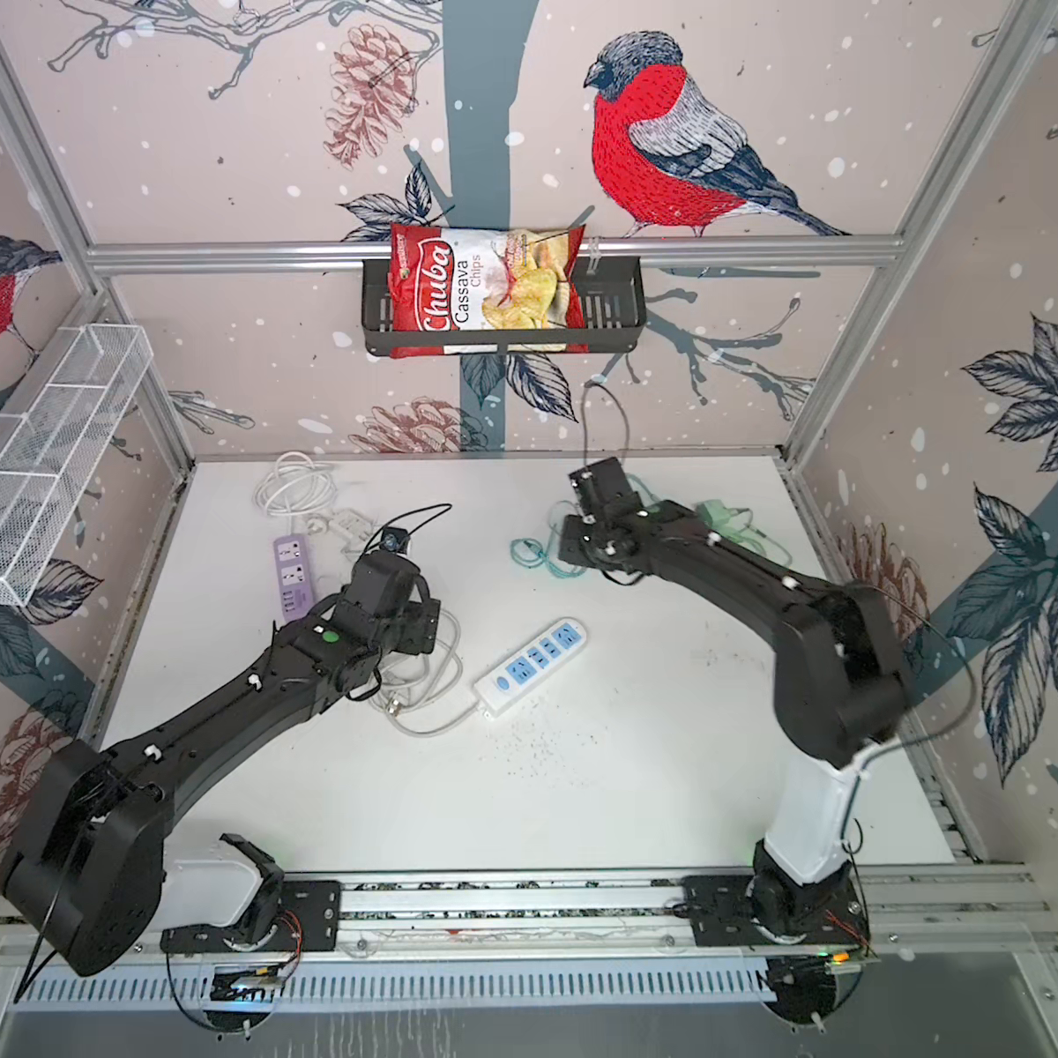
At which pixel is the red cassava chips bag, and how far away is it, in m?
(441, 277), 0.909 m
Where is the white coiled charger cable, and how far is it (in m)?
(306, 487), 1.195 m
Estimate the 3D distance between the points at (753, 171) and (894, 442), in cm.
46.5
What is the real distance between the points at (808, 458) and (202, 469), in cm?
118.8
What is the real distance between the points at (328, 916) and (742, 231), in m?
1.09
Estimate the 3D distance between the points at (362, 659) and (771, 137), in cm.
87.5
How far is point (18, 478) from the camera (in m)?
0.78
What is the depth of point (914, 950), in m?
0.72
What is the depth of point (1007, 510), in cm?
78.9
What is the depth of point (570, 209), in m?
0.95
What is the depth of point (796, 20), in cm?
127.4
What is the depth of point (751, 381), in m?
1.18
